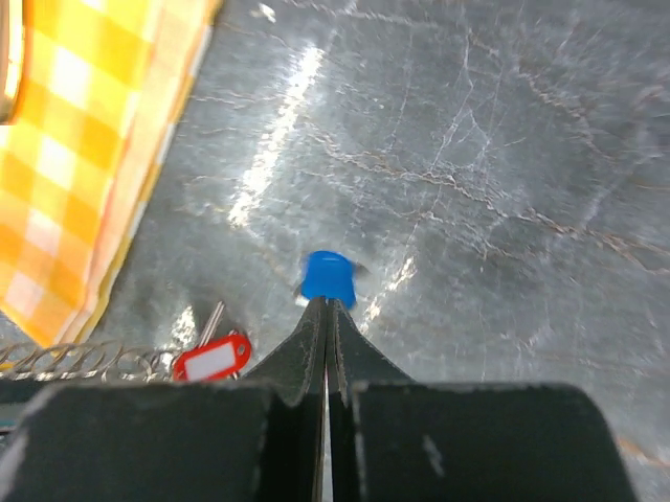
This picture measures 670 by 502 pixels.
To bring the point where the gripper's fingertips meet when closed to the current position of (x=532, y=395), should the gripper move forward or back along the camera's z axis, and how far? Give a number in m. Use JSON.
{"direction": "back", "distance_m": 0.115}

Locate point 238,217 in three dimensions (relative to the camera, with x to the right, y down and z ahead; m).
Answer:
(-0.052, -0.019, 0.225)

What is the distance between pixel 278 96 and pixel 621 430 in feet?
0.78

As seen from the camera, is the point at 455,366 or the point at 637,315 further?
the point at 455,366

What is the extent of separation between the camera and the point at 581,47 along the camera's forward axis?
0.16m

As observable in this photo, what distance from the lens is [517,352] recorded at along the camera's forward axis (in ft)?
0.68

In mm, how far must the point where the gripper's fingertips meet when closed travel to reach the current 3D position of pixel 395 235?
70

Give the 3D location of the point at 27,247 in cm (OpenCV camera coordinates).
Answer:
(-20.5, -0.3, 27.1)

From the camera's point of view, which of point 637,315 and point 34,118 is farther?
point 34,118

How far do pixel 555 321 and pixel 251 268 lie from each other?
159 millimetres

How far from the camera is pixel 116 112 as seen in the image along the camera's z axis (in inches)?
8.60

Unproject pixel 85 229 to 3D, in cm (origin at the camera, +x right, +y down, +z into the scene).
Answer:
(-15.4, -1.4, 25.2)

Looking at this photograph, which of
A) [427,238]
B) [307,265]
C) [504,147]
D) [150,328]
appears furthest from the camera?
[150,328]

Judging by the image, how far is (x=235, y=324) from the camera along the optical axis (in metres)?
0.25

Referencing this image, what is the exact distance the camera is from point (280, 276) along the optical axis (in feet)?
0.75

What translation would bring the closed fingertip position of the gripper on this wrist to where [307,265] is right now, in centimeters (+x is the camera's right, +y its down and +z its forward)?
(-1.2, -1.4, 7.2)

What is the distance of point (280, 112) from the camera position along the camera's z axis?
0.20m

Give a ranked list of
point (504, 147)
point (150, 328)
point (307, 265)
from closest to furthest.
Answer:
point (504, 147), point (307, 265), point (150, 328)

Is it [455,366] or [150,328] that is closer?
[455,366]

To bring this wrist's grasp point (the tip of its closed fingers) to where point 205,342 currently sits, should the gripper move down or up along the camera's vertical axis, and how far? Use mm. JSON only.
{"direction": "down", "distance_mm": 37}

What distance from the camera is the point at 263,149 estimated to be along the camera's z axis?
207mm

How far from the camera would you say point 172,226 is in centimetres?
23.9

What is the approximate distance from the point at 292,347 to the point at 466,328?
0.14 meters

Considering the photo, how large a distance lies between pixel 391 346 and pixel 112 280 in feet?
0.59

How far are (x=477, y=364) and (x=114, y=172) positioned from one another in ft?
0.74

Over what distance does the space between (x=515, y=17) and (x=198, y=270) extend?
203mm

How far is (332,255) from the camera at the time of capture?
21.5cm
